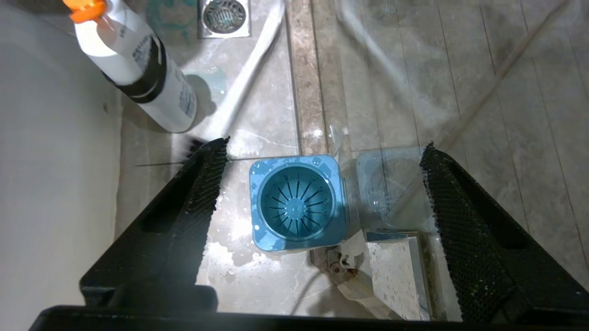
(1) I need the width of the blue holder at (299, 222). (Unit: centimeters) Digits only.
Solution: 10.1
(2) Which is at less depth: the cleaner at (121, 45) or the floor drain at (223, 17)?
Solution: cleaner
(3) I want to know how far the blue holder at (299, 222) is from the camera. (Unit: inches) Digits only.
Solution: 13.3
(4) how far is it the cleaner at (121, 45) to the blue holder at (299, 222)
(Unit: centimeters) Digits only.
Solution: 26.7
